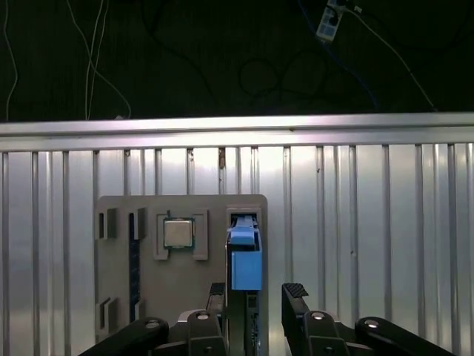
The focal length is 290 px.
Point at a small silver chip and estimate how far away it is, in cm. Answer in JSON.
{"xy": [178, 230], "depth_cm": 34.2}
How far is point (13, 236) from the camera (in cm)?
36.9
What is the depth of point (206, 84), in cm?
119.9
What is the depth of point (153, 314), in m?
0.357
